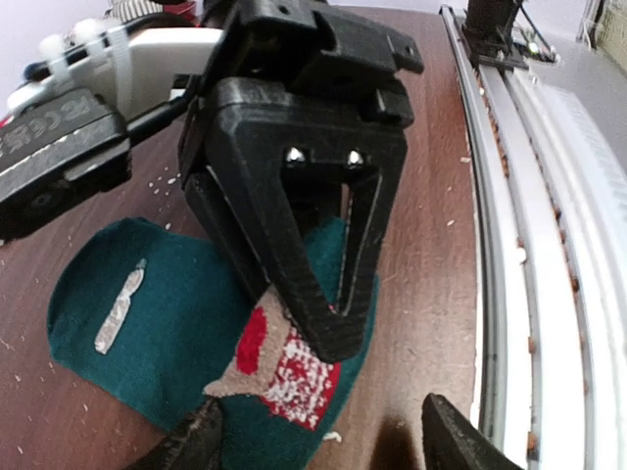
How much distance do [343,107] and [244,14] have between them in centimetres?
4.0

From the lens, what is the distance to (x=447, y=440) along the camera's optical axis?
71 millimetres

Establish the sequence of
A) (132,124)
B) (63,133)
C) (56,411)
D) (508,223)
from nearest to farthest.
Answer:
(63,133) < (132,124) < (56,411) < (508,223)

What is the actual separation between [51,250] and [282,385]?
0.612 ft

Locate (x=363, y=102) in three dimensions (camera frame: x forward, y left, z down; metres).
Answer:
(0.096, -0.013, -0.044)

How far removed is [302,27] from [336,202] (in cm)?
7.9

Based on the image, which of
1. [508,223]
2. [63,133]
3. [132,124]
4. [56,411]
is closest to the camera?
[63,133]

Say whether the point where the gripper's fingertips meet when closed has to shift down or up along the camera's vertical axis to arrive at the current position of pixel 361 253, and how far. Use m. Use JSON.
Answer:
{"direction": "up", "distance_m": 0.050}

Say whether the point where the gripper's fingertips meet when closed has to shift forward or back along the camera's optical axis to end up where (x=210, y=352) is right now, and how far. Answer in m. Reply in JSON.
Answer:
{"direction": "forward", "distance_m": 0.030}

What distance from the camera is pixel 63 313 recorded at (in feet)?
0.428

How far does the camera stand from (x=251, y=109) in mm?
76

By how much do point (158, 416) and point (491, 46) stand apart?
437 millimetres

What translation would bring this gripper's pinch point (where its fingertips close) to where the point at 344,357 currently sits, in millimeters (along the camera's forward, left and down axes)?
(2, -6, -18)

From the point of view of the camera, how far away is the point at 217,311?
134 millimetres

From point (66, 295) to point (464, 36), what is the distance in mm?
456

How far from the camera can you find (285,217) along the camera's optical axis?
84mm

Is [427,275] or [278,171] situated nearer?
[278,171]

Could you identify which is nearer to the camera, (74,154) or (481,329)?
(74,154)

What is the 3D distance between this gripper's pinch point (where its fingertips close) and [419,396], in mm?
41

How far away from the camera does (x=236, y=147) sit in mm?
76

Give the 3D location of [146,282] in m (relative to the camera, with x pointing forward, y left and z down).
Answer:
(0.142, 0.084, 0.018)

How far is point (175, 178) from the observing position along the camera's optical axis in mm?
195

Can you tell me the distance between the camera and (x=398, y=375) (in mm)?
118

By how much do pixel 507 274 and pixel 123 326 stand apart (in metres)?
0.183

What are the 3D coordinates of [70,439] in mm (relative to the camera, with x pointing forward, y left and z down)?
(100, 113, 87)

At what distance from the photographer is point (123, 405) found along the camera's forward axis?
112 millimetres
